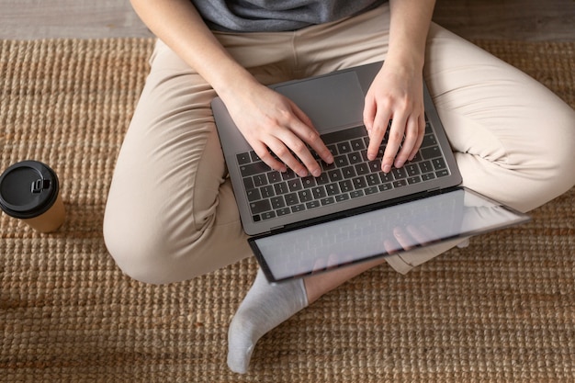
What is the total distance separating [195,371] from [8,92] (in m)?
0.68

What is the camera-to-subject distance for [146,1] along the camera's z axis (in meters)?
0.91

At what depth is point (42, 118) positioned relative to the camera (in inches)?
47.1

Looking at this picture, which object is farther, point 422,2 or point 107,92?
point 107,92

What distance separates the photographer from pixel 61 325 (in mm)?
1067

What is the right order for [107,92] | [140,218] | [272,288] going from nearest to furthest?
1. [140,218]
2. [272,288]
3. [107,92]

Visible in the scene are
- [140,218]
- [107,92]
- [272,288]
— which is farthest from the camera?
[107,92]

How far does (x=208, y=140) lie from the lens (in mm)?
884

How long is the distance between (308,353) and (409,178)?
0.40 meters

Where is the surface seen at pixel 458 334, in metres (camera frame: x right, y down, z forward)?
(0.31, 0.26, 1.09)

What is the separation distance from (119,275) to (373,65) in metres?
0.59

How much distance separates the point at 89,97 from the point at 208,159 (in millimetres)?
474

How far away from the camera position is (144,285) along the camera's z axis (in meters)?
1.10

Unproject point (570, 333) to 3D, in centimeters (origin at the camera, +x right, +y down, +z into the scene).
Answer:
(52, 26, 110)

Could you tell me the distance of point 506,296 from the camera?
112cm

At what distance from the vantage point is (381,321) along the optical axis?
1.10m

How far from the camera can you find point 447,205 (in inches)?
32.5

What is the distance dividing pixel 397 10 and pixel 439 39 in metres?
0.09

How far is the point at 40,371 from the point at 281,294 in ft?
1.45

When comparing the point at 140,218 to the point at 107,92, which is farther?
the point at 107,92

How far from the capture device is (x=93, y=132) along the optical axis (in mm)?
1192

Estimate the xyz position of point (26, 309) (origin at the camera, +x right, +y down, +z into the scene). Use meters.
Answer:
(-0.47, 0.21, 1.07)

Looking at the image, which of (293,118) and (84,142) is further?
(84,142)
